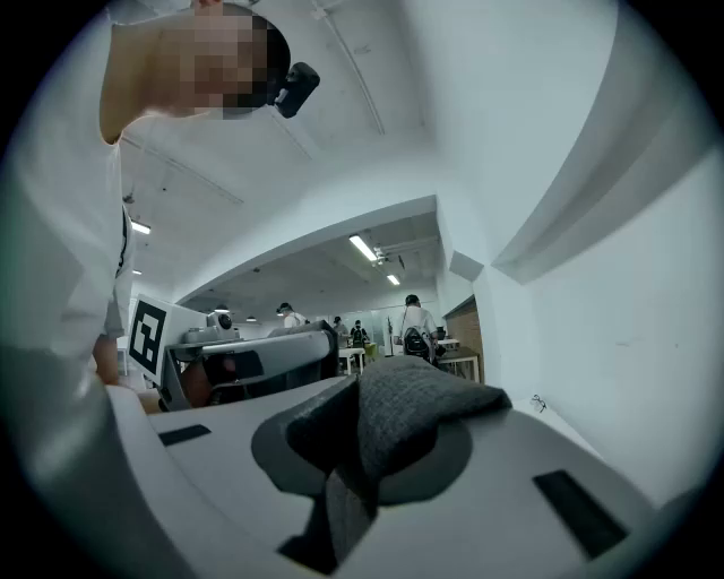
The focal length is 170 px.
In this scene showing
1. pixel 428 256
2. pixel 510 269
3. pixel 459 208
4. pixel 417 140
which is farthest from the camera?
pixel 428 256

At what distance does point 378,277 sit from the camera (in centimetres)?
570.1

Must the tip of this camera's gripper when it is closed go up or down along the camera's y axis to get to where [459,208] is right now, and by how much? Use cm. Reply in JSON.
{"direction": "up", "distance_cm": 63.2}

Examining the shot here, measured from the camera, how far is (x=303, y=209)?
5.829ft

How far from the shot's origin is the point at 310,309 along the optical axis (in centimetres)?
621.2

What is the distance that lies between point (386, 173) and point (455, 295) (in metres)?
2.028

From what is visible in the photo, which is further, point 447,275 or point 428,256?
point 428,256

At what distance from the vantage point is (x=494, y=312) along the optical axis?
32.32 inches

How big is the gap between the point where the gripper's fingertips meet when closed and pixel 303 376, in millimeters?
56

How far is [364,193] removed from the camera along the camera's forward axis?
146.5 centimetres

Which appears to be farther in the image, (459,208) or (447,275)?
(447,275)

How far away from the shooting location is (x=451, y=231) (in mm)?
1008

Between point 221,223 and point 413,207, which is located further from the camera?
point 221,223

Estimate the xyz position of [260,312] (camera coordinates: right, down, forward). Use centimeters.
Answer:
(-365.7, 69.8, 567.1)

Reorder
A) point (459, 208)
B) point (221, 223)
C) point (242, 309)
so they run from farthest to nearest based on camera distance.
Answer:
point (242, 309) > point (221, 223) > point (459, 208)

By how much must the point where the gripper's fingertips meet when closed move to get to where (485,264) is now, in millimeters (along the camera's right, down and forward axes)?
(745, -228, 777)

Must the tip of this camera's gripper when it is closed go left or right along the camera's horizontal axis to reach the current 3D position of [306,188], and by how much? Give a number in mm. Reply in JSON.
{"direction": "left", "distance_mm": 670}

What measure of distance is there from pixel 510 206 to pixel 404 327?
5.313 feet

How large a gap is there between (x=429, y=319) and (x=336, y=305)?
4.403 meters

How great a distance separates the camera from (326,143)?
179.1cm

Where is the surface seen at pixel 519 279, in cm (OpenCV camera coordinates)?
(89.9, -7.7, 77.0)

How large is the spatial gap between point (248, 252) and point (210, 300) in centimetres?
528.4

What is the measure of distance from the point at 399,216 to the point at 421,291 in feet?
15.802

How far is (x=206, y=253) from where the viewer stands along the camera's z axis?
2.891 metres

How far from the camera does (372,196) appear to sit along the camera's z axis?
1425 mm

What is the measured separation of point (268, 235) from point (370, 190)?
1383 mm

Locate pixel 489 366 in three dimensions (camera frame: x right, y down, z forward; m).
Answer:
(0.888, 0.513, 0.979)
